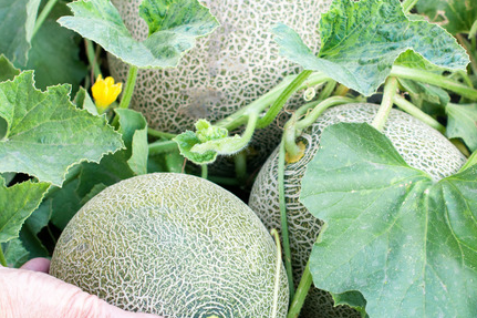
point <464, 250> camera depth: 58 cm
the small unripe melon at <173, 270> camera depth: 56 cm
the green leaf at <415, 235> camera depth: 59 cm
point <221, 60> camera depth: 67 cm
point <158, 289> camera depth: 56 cm
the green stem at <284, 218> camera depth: 63 cm
